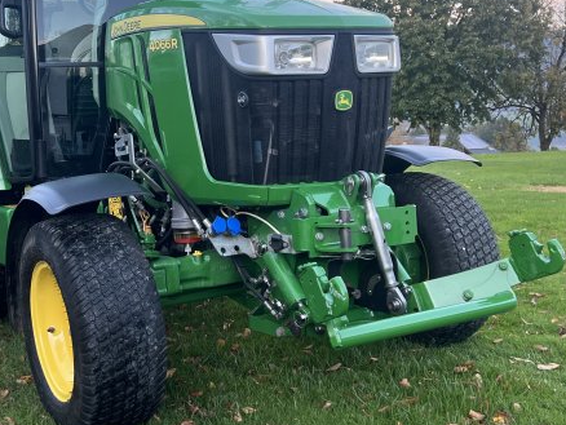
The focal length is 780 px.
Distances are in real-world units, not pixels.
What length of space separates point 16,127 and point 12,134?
56 millimetres

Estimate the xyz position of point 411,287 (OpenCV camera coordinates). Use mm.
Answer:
(519, 303, 3270)

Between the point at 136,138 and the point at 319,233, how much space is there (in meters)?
1.01

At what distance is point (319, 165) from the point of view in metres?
3.41

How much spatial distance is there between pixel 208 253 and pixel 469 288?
1104mm

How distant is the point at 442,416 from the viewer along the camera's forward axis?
11.1ft

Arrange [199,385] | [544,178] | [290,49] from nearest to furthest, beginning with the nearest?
[290,49]
[199,385]
[544,178]

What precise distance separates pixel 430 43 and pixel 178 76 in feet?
66.9

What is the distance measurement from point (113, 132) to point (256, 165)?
3.15 ft

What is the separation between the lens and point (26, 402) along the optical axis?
3.63 m

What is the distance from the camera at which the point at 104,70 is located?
12.4ft

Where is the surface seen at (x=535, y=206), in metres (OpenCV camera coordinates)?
(3.13, -0.09, 10.07)

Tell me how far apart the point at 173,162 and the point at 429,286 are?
119 centimetres

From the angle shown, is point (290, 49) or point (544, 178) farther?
point (544, 178)

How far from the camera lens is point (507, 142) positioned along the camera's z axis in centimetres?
3648

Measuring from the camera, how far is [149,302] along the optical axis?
10.0 ft

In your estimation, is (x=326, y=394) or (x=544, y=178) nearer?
(x=326, y=394)

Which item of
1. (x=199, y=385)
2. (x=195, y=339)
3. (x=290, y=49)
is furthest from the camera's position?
(x=195, y=339)

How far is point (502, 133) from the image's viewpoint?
36.8 m

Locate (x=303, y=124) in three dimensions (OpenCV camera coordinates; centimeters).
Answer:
(8, -38, 333)

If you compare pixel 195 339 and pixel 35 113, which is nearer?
pixel 35 113

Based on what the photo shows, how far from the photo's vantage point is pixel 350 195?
334 centimetres

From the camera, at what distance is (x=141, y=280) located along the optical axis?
308cm
